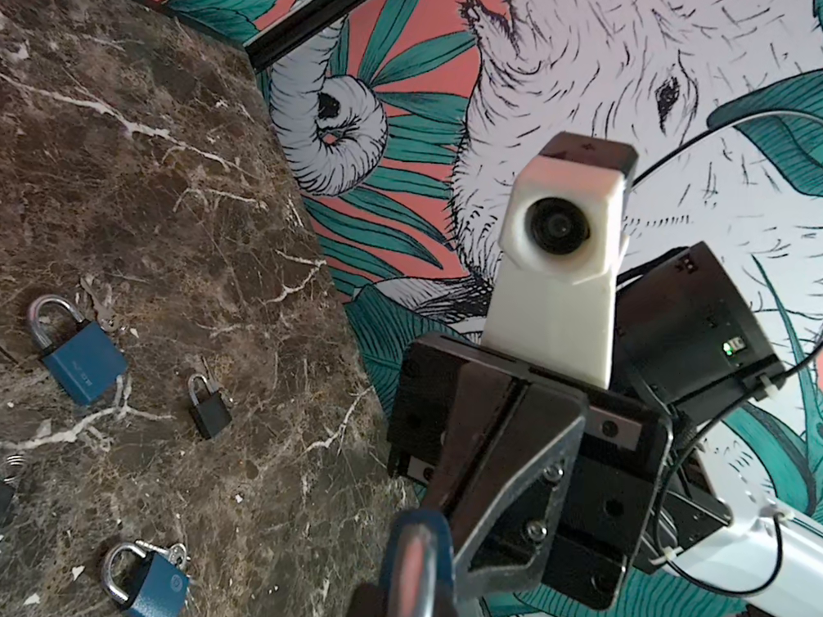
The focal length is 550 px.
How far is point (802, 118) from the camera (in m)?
0.627
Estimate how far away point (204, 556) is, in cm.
41.9
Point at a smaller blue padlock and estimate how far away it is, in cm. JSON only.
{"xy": [160, 584], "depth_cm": 36.5}
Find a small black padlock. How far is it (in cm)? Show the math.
Position in the image: (209, 410)
Endpoints: (192, 375), (219, 432)
Span in the image = sqrt((219 - 192)^2 + (432 - 375)^2) = 63 px
Physical span ≈ 5.2 cm
Distance = focal length * physical span / span in the image = 550 * 5.2 / 63 = 45.4 cm
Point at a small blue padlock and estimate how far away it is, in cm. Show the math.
Position in the image: (83, 362)
Endpoints: (35, 299), (108, 390)
Span in the image = sqrt((108 - 35)^2 + (390 - 299)^2) = 117 px
Physical span ≈ 7.5 cm
Distance = focal length * physical span / span in the image = 550 * 7.5 / 117 = 35.3 cm
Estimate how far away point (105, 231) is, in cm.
44.3
